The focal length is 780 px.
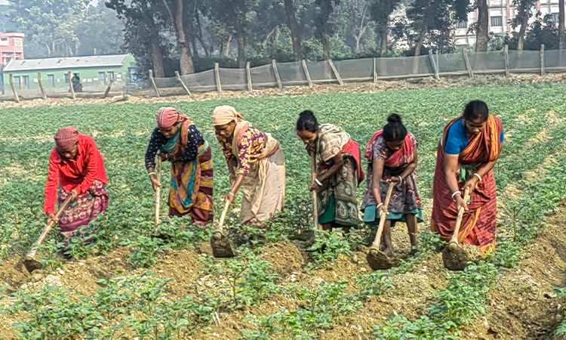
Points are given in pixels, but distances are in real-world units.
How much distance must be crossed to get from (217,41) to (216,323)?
45.3 metres

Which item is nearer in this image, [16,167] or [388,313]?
[388,313]

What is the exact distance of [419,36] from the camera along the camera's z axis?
39.2 m

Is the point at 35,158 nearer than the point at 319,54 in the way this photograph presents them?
Yes

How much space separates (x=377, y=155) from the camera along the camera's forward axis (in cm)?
690

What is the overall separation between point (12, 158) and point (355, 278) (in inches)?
440

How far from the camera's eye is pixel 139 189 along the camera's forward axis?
10375 mm

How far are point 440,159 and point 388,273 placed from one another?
139 centimetres

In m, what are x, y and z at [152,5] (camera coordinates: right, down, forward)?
(-7.06, -8.86, 41.88)

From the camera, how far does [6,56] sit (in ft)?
228

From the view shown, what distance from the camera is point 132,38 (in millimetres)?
43812

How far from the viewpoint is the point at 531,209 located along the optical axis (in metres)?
7.26

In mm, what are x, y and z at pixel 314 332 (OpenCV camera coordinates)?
(194, 1010, 4820)

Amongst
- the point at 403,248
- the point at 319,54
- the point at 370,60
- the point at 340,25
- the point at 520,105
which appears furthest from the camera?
the point at 340,25

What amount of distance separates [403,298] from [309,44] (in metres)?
39.8

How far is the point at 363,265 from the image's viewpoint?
6.89 meters

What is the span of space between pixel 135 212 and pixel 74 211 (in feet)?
2.00

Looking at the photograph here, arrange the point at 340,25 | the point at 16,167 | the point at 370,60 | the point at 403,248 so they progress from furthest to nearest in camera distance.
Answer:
the point at 340,25, the point at 370,60, the point at 16,167, the point at 403,248

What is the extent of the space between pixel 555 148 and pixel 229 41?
36239 millimetres

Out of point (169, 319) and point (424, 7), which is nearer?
point (169, 319)

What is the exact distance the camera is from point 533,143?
14.3m

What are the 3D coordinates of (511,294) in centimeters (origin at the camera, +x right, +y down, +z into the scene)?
(176, 96, 598)

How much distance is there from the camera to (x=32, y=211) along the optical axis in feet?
28.2
